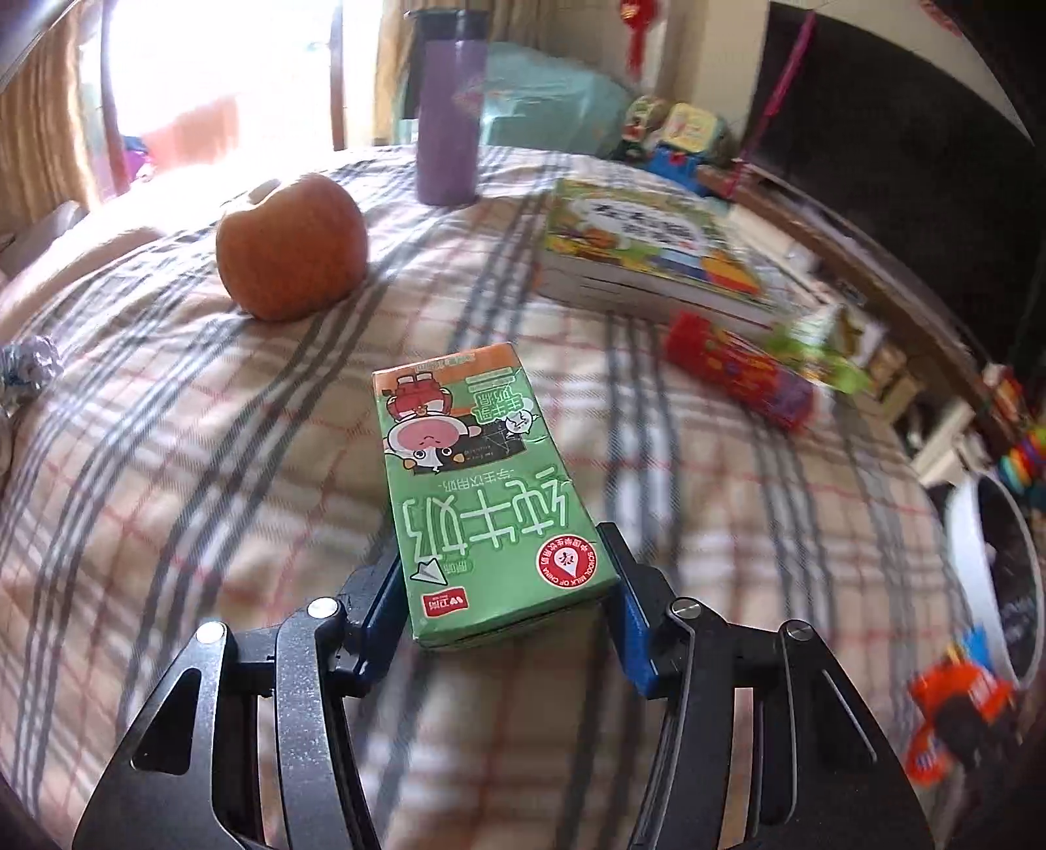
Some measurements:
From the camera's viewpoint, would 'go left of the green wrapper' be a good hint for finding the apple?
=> Yes
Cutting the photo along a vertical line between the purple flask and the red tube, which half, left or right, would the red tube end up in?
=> Right
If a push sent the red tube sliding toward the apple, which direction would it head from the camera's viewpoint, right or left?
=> Left
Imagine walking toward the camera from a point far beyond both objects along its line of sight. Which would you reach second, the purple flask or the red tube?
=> The red tube
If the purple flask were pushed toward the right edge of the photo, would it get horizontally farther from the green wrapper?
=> No
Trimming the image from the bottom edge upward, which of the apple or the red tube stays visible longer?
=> The apple
